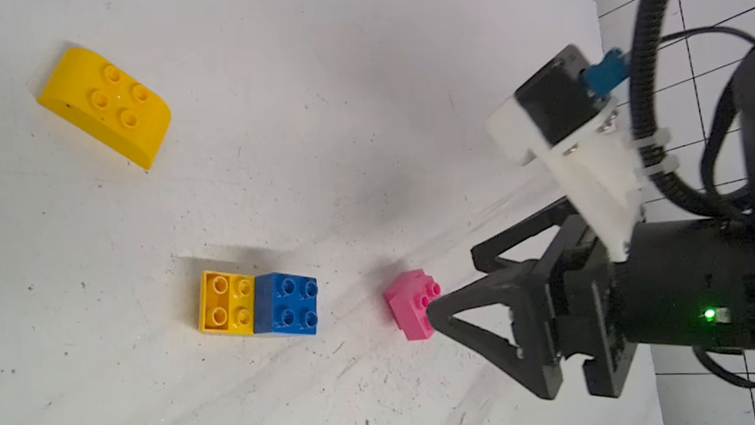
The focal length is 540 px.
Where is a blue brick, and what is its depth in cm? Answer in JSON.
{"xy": [282, 295], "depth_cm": 30.5}
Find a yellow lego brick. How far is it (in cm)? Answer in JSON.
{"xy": [94, 96], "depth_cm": 27.4}
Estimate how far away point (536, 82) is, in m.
0.252
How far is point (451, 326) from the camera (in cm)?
31.6
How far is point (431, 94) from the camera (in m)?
0.495
